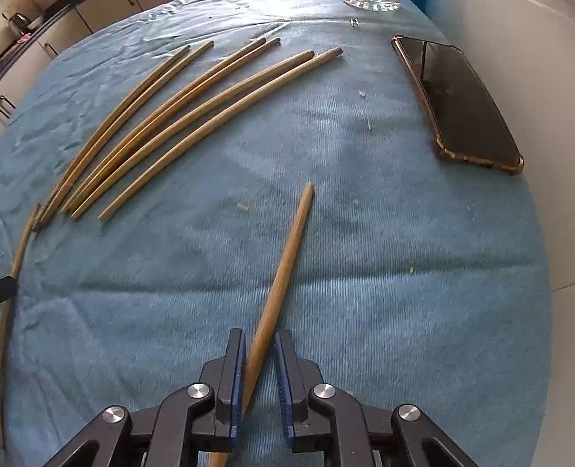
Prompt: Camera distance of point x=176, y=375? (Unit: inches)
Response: 4.6in

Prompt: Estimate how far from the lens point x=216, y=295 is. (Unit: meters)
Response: 0.133m

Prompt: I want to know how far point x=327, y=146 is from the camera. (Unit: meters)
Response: 0.164m

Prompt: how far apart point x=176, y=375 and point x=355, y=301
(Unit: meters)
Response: 0.097m

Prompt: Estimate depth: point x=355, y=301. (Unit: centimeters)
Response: 12.7cm

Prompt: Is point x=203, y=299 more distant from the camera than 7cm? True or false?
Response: true

